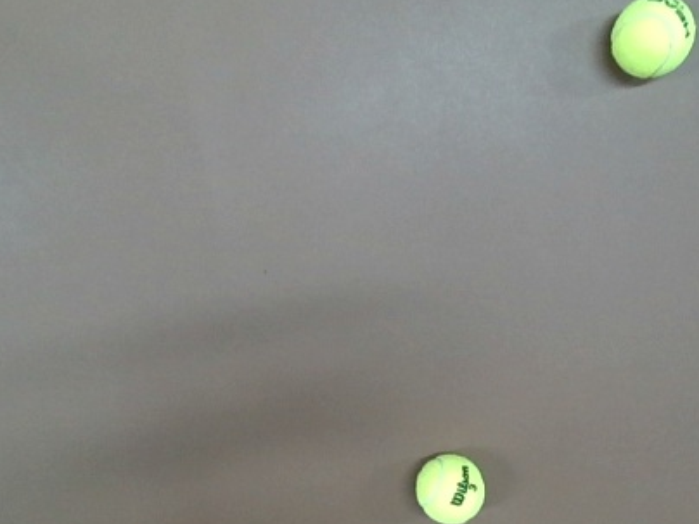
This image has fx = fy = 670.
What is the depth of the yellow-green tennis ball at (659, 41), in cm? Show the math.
Actual size ≈ 6.5 cm
Endpoints: (625, 7), (680, 62)
Size in pixels = √((680 - 625)² + (62 - 7)²) = 78 px
Distance from the camera = focal length × actual size / size in pixels = 670 × 6.5 / 78 = 55.8 cm
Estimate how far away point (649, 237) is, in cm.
63.6
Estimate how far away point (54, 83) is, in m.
0.613
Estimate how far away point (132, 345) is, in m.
0.669
